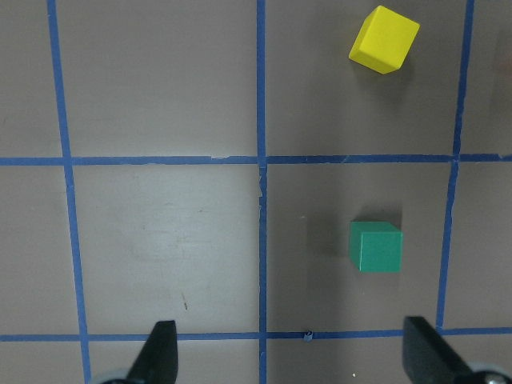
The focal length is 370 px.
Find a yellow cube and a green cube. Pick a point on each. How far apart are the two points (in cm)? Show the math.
Yellow cube: at (385, 40), depth: about 38.7 cm
Green cube: at (376, 246), depth: about 42.9 cm
Offset across the image: about 22.1 cm
Depth offset = 42.9 - 38.7 = 4.2 cm
Distance = sqrt(offset across the image^2 + depth offset^2) = sqrt(22.1^2 + 4.2^2) = 22.5 cm
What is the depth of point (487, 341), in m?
0.51
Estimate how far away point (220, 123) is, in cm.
44.9
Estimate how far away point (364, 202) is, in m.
0.47
